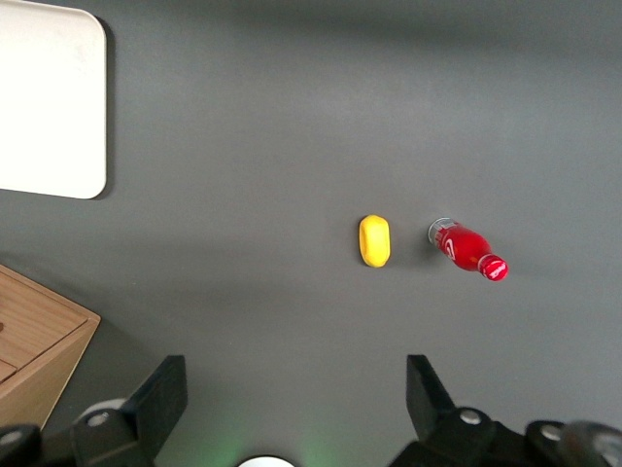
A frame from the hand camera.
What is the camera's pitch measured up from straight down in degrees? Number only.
13
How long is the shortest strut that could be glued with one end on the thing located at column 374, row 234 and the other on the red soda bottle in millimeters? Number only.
66
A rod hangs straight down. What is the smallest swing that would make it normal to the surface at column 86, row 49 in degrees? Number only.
0
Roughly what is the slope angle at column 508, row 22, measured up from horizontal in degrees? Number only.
0
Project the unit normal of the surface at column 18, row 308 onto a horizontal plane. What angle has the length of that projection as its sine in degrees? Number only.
89
